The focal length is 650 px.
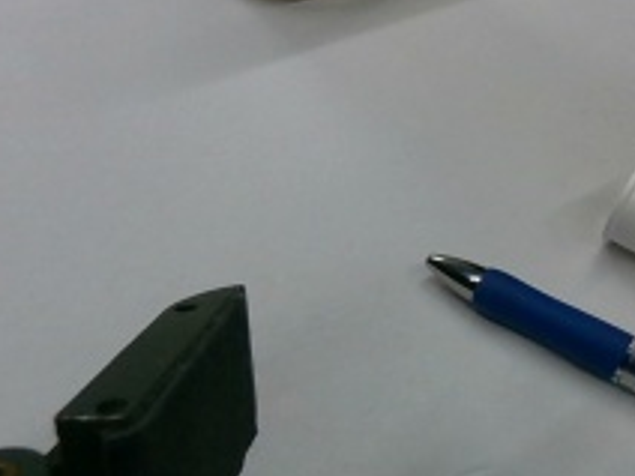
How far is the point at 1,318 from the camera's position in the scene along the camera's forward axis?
171 millimetres

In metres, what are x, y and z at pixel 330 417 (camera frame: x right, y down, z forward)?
(0.003, 0.040, 0.144)

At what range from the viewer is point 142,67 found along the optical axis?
0.802ft

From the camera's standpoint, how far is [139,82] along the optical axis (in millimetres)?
238

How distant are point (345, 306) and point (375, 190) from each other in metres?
0.043

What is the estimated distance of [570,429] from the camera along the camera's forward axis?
0.445 feet

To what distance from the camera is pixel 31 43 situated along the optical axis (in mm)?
260

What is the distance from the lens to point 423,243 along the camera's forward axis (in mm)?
177

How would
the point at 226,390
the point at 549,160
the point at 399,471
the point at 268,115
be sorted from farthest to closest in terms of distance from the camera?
the point at 268,115 > the point at 549,160 > the point at 399,471 > the point at 226,390

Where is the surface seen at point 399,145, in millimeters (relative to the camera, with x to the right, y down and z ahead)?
(27, -29, 206)

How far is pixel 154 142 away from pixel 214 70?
0.041 metres

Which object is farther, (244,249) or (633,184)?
(244,249)

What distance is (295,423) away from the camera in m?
0.144

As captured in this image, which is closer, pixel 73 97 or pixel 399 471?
pixel 399 471

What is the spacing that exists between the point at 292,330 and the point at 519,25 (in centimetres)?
16.4

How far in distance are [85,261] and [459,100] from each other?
5.01 inches

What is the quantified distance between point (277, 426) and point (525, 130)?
0.126 metres

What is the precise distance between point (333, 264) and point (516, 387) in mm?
58

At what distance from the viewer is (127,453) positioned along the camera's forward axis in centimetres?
6.5

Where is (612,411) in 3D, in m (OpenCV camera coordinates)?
(0.067, 0.040, 0.138)

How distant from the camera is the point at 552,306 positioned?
0.147 metres

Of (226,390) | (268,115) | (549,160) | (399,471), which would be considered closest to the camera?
(226,390)

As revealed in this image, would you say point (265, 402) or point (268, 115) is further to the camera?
point (268, 115)
